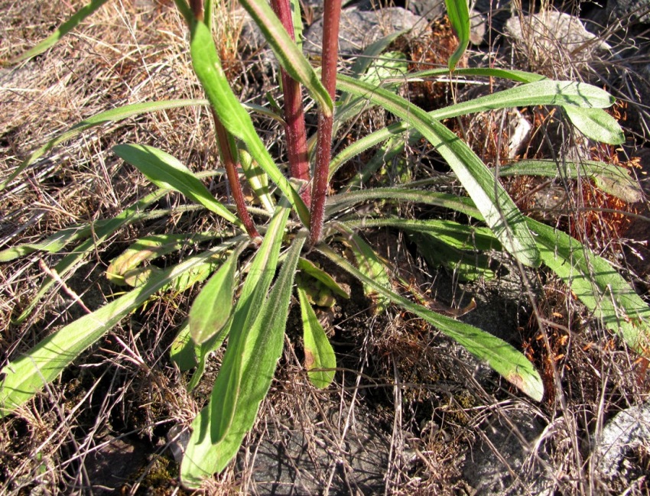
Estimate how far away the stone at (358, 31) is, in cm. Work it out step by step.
Edge pixels: (303, 50), (413, 13)
Real size ≈ 7.0 cm
Size in pixels = sqrt((413 - 303)^2 + (50 - 13)^2) = 116 px
Focal length ≈ 570 px
Depth = focal length * real size / size in pixels = 570 * 7.0 / 116 = 34.4 cm
